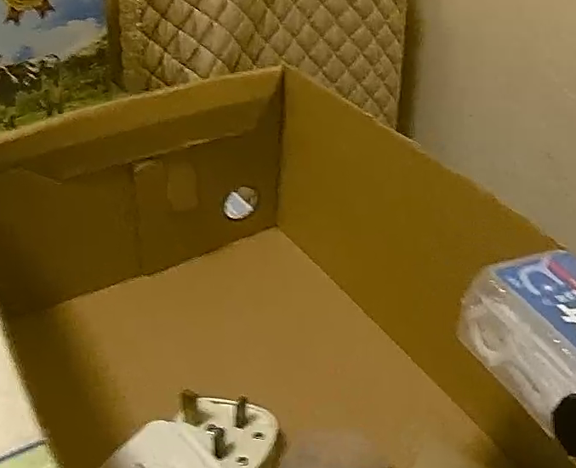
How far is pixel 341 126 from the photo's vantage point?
35.6 centimetres

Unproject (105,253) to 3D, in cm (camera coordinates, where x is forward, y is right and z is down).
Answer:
(38.2, -11.2, 1.0)

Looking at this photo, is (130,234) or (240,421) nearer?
(240,421)

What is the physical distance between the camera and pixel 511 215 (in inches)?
10.50

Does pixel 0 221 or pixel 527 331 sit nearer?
pixel 527 331

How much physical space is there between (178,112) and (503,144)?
0.59 metres

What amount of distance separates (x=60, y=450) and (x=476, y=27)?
2.440 feet

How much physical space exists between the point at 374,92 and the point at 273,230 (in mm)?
445

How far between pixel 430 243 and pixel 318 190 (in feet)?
0.32

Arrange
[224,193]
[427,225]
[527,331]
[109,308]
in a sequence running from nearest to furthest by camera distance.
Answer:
1. [527,331]
2. [427,225]
3. [109,308]
4. [224,193]

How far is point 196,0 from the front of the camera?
0.65 meters

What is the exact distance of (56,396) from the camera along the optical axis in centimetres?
32.4

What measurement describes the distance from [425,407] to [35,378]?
0.22 meters

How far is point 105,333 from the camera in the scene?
36.5 centimetres

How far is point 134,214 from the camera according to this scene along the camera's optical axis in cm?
37.9

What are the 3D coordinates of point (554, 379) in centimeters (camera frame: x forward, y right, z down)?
(17.2, 7.9, 4.1)

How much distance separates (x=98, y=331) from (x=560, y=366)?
0.903ft

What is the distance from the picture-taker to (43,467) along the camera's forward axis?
0.29 meters

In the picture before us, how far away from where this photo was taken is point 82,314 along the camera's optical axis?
0.38 m

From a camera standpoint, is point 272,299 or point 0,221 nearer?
point 0,221

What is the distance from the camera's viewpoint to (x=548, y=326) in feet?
0.59

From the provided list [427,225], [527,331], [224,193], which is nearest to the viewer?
[527,331]

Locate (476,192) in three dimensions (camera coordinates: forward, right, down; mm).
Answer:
(283, 85, -21)
